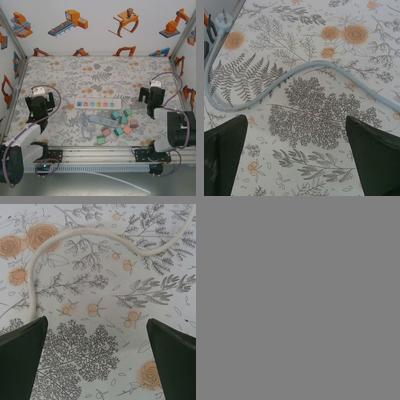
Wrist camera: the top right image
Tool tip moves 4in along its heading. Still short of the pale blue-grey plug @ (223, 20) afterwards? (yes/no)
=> Yes.
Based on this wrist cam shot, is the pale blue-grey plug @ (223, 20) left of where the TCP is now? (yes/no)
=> Yes.
